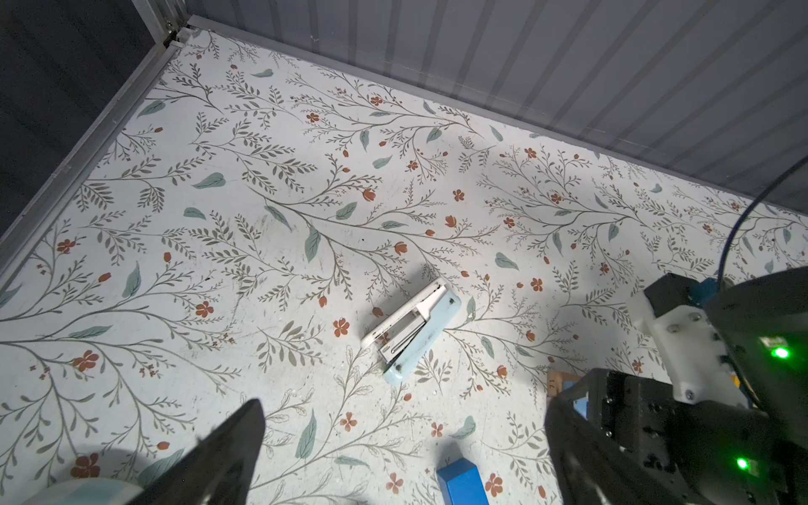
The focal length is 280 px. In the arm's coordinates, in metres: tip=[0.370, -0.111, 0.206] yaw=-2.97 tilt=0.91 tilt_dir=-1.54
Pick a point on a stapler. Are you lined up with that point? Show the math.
Stapler: at (408, 332)
Spot straight below the gripper: (364, 401)
Error right in the picture ~ 0.037 m
Error up in the picture ~ 0.055 m
Picture right, in the arm's axes = (cos(yaw), sin(yaw)) = (cos(-2.97), sin(-2.97)) = (-0.985, -0.171)
Picture up, in the arm's axes = (-sin(yaw), cos(yaw)) = (0.171, -0.985)
Move = error right * picture right + error up * picture up = 0.037 * (-0.985, -0.171) + 0.055 * (0.171, -0.985) = (-0.027, -0.061) m
Goal = tip + move = (0.370, -0.111) + (-0.027, -0.061) = (0.343, -0.172) m
Length of the move = sqrt((-0.027)**2 + (-0.061)**2) = 0.067 m
Lined up (within 0.02 m)? 0.067 >= 0.02, so no
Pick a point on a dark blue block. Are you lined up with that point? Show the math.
Dark blue block: at (458, 477)
Spot straight below the gripper: (364, 401)
Error right in the picture ~ 0.079 m
Error up in the picture ~ -0.053 m
Picture right, in the arm's axes = (cos(yaw), sin(yaw)) = (cos(-2.97), sin(-2.97)) = (-0.985, -0.171)
Picture up, in the arm's axes = (-sin(yaw), cos(yaw)) = (0.171, -0.985)
Move = error right * picture right + error up * picture up = 0.079 * (-0.985, -0.171) + (-0.053) * (0.171, -0.985) = (-0.087, 0.039) m
Goal = tip + move = (0.370, -0.111) + (-0.087, 0.039) = (0.283, -0.072) m
Length of the move = sqrt((-0.087)**2 + 0.039**2) = 0.095 m
Lined up (within 0.02 m)? 0.095 >= 0.02, so no
